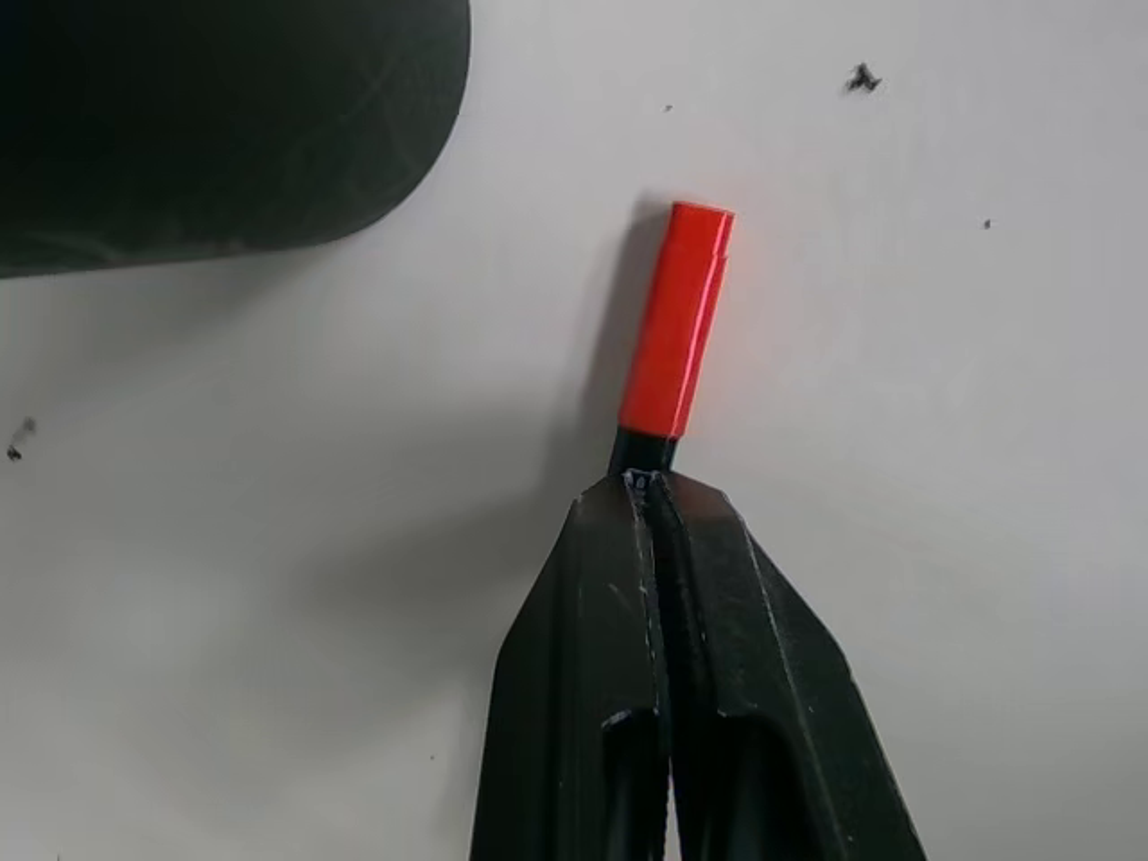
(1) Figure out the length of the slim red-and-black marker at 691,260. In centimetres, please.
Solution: Best guess, 3.7 cm.
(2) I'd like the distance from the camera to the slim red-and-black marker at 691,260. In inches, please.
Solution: Approximately 3.7 in.
